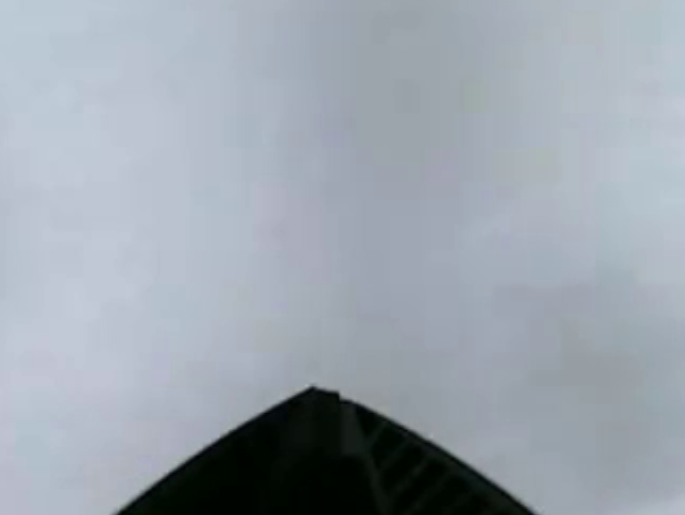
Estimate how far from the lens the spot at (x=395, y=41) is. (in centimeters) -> Somewhere near 23.3 centimeters.
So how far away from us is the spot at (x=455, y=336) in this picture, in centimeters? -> It's roughly 22.1 centimeters from the lens.
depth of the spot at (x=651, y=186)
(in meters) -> Roughly 0.228 meters from the viewpoint.
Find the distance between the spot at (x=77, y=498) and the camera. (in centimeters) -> That's 21.2 centimeters.
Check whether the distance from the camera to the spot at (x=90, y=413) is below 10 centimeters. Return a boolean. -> False
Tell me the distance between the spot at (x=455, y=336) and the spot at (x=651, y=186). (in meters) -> Approximately 0.060 meters.
